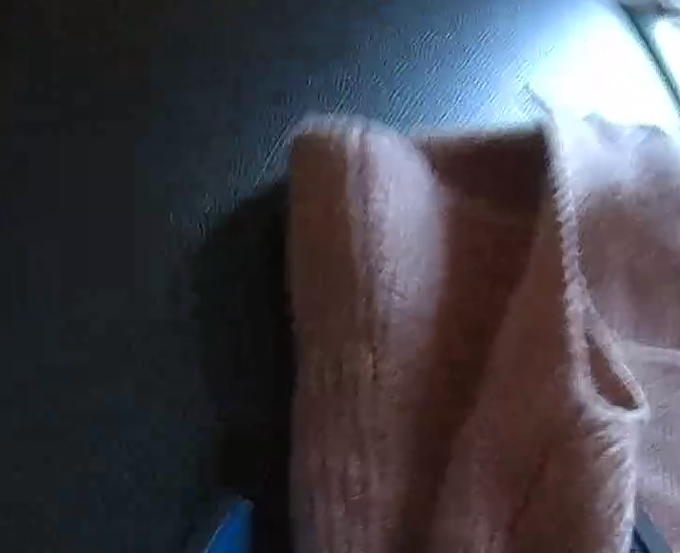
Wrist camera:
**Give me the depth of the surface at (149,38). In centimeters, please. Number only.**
19.2

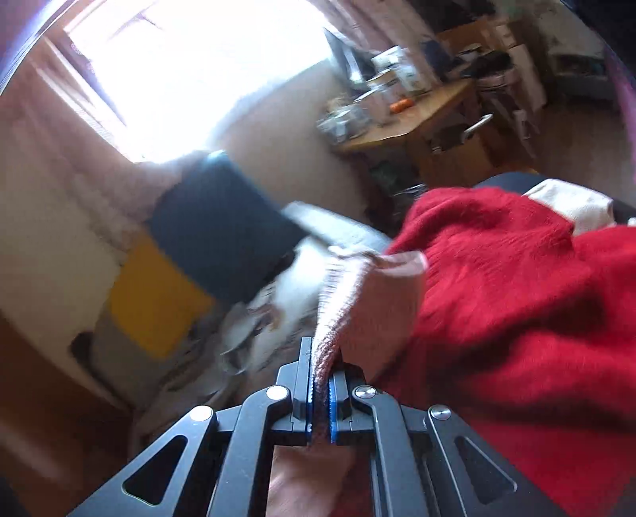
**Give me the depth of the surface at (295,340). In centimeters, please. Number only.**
54.7

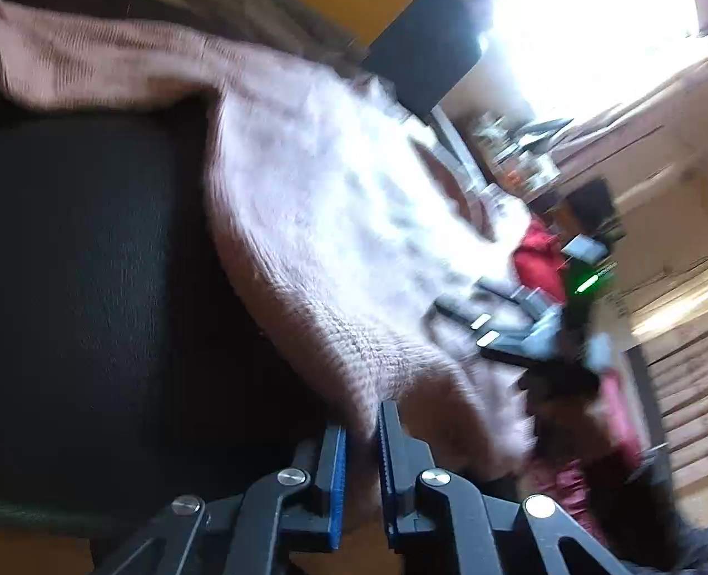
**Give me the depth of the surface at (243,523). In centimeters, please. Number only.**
5.7

